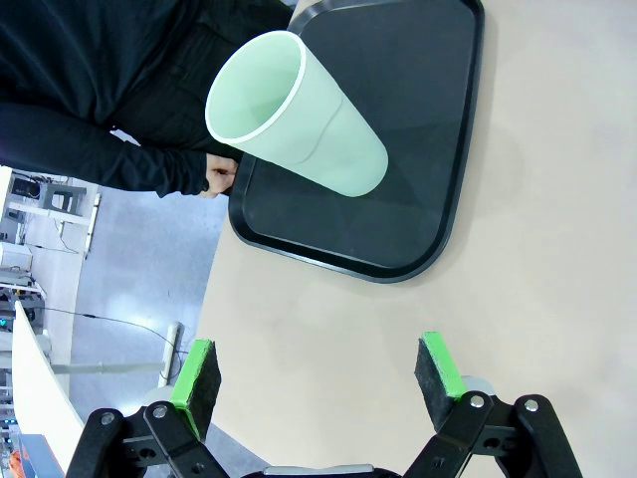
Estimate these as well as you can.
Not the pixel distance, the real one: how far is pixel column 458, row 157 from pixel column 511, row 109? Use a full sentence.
Measured point to point, pixel column 458, row 157 and pixel column 511, row 109 are 70 mm apart.
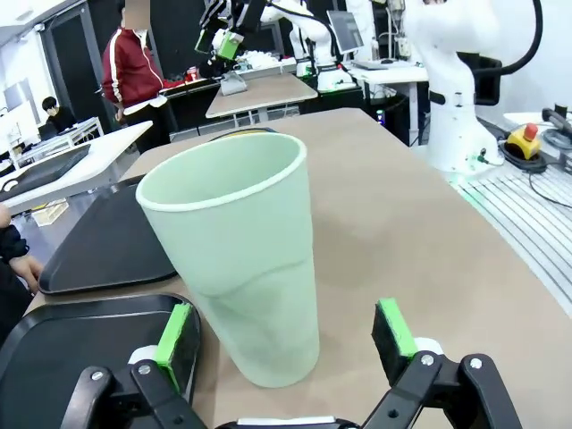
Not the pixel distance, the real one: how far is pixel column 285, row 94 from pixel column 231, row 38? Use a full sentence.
Measured point to point, pixel column 285, row 94 and pixel column 231, row 38 are 1381 mm apart.
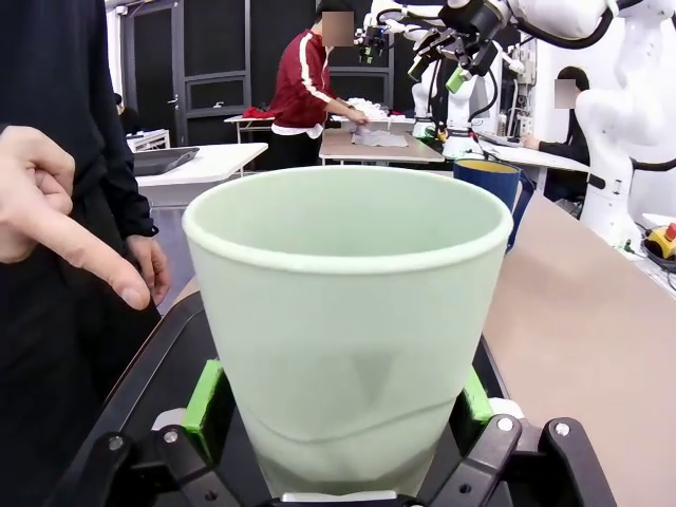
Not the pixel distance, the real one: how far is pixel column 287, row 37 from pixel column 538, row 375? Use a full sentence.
Measured point to point, pixel column 287, row 37 and pixel column 538, row 375 are 4627 mm apart.
